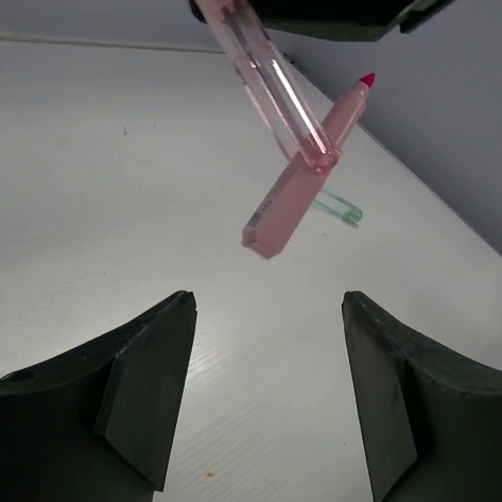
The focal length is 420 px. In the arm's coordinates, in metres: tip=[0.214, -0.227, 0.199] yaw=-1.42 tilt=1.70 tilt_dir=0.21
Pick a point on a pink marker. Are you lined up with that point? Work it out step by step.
Pink marker: at (267, 231)
Going straight down, the gripper lands at: (161, 474)
Gap right in the picture: about -0.008 m, after correcting for the viewing angle (in raw pixels, the point is right of the landing spot)
Gap up in the picture: about 0.011 m
Picture right, in the arm's axes = (cos(yaw), sin(yaw)) = (cos(-1.42), sin(-1.42)) = (0.150, -0.989)
Picture up, in the arm's axes = (-sin(yaw), cos(yaw)) = (0.989, 0.150)
Move = gap right * picture right + gap up * picture up = -0.008 * (0.150, -0.989) + 0.011 * (0.989, 0.150) = (0.010, 0.010) m
Goal = tip + move = (0.214, -0.227) + (0.010, 0.010) = (0.224, -0.217) m
Length of the move = sqrt(0.010^2 + 0.010^2) = 0.014 m
Lined up (within 0.02 m)? 0.014 < 0.02, so yes
